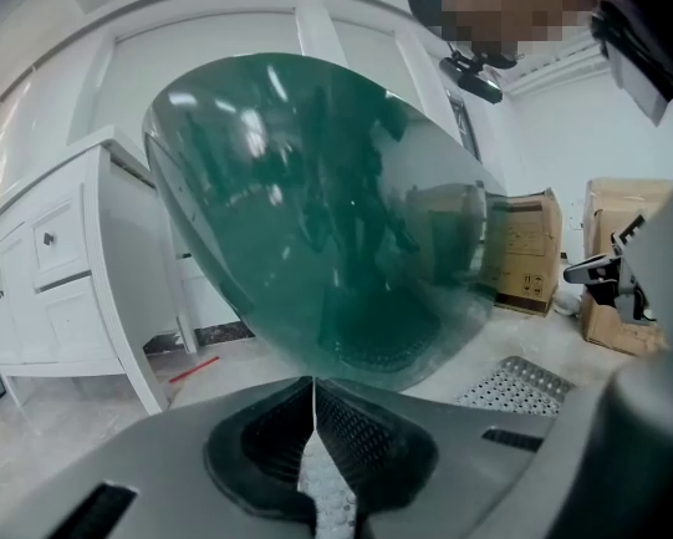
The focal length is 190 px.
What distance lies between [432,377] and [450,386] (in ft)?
0.19

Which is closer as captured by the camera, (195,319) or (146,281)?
(146,281)

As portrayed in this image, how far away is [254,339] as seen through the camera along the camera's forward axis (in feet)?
2.68

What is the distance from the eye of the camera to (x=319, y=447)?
0.919ft

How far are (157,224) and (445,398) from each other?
1145mm

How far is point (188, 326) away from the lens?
0.69 metres

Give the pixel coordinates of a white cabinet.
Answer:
(54, 279)

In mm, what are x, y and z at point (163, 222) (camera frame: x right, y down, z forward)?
(-735, -225, 613)

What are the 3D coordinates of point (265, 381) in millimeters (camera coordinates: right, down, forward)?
(-217, 353, 504)

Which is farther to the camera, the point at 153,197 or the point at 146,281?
the point at 153,197

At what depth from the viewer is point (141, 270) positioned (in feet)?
1.46

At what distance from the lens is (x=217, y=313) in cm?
77.3

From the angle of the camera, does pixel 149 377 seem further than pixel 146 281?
No

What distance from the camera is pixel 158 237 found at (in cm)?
58.4

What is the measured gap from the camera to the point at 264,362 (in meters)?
0.61

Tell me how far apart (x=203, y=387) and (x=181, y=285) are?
1.615ft

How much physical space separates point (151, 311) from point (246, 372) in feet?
1.36

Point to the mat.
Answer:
(519, 386)

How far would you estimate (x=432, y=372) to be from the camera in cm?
47.4
